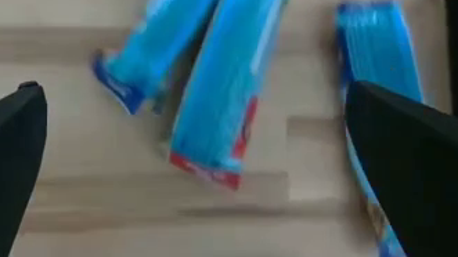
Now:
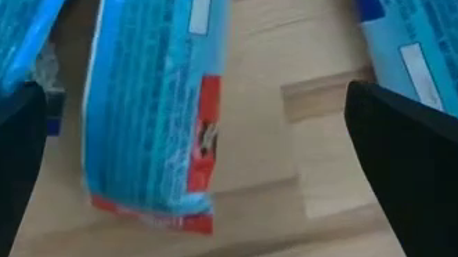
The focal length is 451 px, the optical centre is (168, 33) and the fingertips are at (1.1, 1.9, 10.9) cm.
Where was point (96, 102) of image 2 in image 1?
[190, 98]
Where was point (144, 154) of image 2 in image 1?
[212, 130]
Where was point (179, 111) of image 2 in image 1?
[236, 110]
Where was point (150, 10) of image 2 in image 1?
[232, 52]
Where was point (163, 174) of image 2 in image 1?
[221, 144]
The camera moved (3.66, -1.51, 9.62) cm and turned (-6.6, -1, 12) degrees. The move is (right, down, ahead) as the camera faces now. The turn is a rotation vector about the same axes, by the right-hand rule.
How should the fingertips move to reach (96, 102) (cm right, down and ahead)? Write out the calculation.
Match in image 1: (190, 98)
Lens distortion: small
Corrected for the turn = (190, 98) rotated by (6.6, 1, -12) degrees = (205, 39)
Disparity in x = 205 - 96 = 109 px
Pixels from centre = 205 - 168 = 37 px
Depth = (focal length * move right - pixels from centre * move ahead) / disparity = (451 * 3.66 - 37 * 9.62) / 109 = (1650.66 - 355.94) / 109 = 1294.72 / 109 = 11.9 cm
Right of the camera = (x - centre x) * depth / focal length = (96 - 168) * 11.9 / 451 = -1.9 cm
Down from the camera = (y - centre y) * depth / focal length = (102 - 33) * 11.9 / 451 = 1.8 cm
From the fingertips = (right, down, depth) - fingertips = (-1.9, 1.8, 11.9) - (1.1, 1.9, 10.9) = (-3.0, -0.1, 1.0) cm
If I closed now, would that point be between the fingertips? maybe
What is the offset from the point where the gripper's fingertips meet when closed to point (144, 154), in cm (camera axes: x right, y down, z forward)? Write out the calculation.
Match in image 1: (212, 130)
Lens distortion: small
Corrected for the turn = (212, 130) rotated by (6.6, 1, -12) degrees = (233, 65)
Disparity in x = 233 - 144 = 89 px
Pixels from centre = 233 - 168 = 65 px
Depth = (focal length * move right - pixels from centre * move ahead) / disparity = (451 * 3.66 - 65 * 9.62) / 89 = (1650.66 - 625.3) / 89 = 1025.36 / 89 = 11.5 cm
Right of the camera = (x - centre x) * depth / focal length = (144 - 168) * 11.5 / 451 = -0.6 cm
Down from the camera = (y - centre y) * depth / focal length = (154 - 33) * 11.5 / 451 = 3.1 cm
From the fingertips = (right, down, depth) - fingertips = (-0.6, 3.1, 11.5) - (1.1, 1.9, 10.9) = (-1.7, 1.2, 0.6) cm
If I closed now, would that point be between the fingertips? maybe
